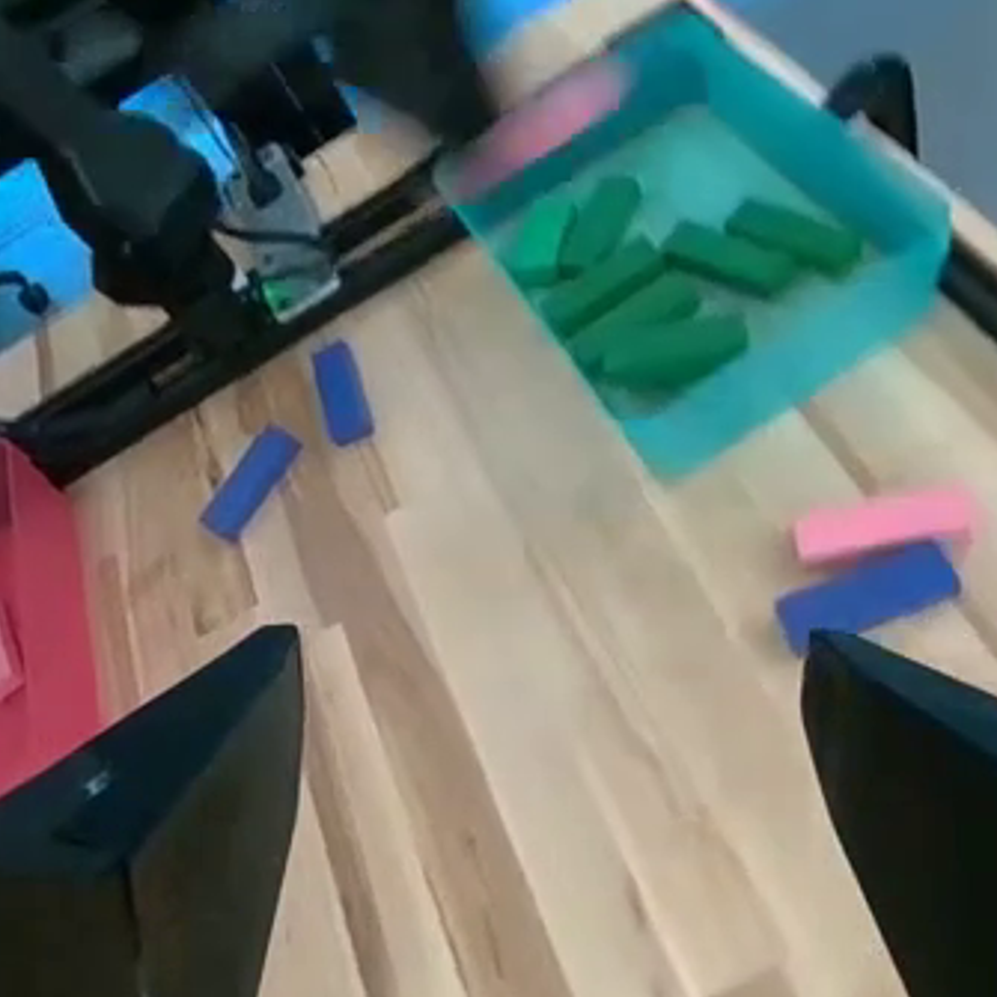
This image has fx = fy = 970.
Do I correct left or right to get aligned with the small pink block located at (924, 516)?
Right, I think.

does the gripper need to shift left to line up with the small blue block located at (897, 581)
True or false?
False.

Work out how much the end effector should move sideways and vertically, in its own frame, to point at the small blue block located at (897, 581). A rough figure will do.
The gripper should go 17 cm right and 12 cm down.

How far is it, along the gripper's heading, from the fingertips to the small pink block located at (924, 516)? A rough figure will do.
Approximately 30 cm.

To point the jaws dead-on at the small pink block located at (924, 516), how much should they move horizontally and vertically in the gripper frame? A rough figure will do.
Aligning the claw with the small pink block located at (924, 516) in the tool frame takes 18 cm right and 10 cm down.

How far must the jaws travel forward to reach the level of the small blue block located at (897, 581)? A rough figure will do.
28 cm.

